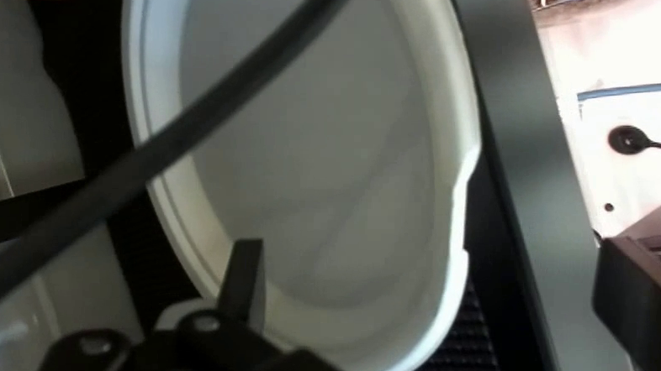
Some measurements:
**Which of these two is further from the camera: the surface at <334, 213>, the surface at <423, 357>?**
surface at <334, 213>

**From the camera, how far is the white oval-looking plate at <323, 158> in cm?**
25.1

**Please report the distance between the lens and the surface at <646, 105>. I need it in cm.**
80.3

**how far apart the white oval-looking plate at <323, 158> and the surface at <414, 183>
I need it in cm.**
4.9

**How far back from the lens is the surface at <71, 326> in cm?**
41.8

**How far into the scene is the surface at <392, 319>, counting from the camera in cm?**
23.1

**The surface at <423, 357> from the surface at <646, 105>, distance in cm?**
71.6

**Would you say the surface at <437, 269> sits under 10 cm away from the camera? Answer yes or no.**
No.

